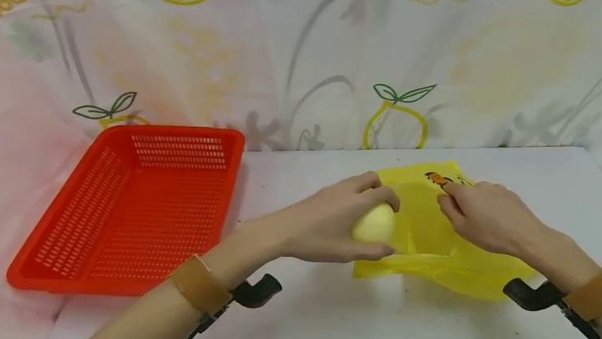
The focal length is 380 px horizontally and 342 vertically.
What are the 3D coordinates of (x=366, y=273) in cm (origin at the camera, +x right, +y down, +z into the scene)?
(7.8, 13.8, 44.9)

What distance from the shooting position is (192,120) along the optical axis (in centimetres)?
74.0

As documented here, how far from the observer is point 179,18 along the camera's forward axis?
0.588 m

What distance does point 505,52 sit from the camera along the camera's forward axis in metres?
0.621

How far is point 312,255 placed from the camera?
0.370m

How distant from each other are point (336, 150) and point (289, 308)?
383 mm

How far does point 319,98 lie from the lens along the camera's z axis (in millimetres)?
689

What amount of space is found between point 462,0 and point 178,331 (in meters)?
0.588

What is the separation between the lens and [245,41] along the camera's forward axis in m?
0.610

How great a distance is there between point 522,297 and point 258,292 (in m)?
0.286

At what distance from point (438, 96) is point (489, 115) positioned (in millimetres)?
126

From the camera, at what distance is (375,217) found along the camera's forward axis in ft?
1.352

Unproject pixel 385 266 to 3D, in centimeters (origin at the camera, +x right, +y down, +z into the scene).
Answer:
(10.2, 13.0, 45.4)

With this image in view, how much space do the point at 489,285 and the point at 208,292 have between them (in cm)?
37.2

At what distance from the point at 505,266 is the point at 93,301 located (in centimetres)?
62.5

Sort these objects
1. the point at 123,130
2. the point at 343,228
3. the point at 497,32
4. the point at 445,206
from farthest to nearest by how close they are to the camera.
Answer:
the point at 123,130 → the point at 497,32 → the point at 445,206 → the point at 343,228

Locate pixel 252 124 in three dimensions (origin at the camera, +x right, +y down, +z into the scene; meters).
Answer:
(-0.092, -0.097, 0.742)

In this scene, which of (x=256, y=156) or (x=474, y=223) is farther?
(x=256, y=156)

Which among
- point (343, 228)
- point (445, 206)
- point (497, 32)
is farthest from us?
point (497, 32)

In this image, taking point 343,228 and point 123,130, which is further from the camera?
point 123,130

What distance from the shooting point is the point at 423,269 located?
1.520ft

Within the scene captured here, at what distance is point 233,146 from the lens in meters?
0.683

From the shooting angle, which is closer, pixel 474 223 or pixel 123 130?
pixel 474 223
